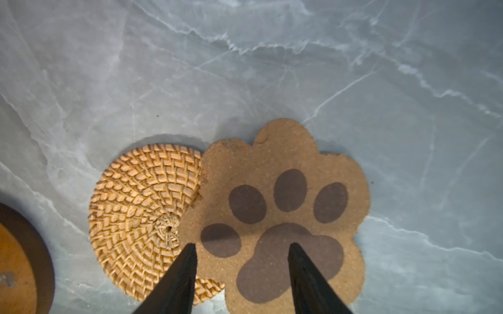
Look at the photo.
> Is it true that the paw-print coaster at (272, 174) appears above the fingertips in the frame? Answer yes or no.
Yes.
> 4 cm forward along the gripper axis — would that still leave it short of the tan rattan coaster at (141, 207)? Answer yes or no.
no
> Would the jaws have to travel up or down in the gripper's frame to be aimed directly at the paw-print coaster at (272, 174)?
You'd move up.
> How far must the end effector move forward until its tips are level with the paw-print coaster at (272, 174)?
The paw-print coaster at (272, 174) is 3 cm ahead.
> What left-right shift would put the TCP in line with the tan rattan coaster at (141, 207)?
Around 7 cm left.
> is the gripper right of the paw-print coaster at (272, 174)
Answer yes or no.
no
